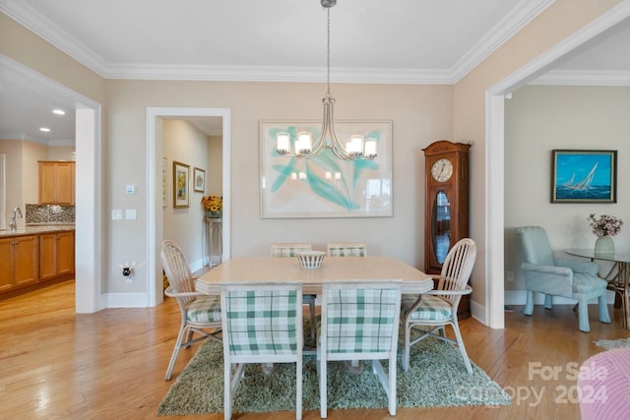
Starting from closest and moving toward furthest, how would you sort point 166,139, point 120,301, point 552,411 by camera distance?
point 552,411, point 120,301, point 166,139

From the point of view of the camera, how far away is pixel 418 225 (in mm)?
3664

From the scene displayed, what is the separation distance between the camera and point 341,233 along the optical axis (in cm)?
363

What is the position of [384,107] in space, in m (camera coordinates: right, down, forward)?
(0.85, -1.25, 3.63)

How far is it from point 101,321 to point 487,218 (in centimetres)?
414

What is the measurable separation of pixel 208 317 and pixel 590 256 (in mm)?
3706

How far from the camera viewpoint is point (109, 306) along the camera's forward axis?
351cm

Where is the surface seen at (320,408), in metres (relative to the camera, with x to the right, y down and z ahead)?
(0.03, 1.19, 1.78)

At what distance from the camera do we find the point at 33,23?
8.30 ft

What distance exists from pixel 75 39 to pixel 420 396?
14.0 ft

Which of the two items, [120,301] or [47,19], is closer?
[47,19]

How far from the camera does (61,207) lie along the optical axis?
6086 millimetres

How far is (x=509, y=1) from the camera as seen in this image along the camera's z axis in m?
2.36

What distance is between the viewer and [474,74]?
10.6 ft

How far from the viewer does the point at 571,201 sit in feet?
11.8

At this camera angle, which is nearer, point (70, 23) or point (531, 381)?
point (531, 381)

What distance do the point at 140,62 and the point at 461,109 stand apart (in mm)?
3738

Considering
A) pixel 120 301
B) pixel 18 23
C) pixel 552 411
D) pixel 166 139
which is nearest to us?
pixel 552 411

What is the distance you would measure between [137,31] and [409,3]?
7.99 ft

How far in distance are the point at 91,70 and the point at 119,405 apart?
3.33 metres

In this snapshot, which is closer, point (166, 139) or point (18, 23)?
point (18, 23)

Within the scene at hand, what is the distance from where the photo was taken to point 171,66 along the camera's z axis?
3.43 meters

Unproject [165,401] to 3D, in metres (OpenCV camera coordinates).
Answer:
(-0.93, 1.19, 1.85)
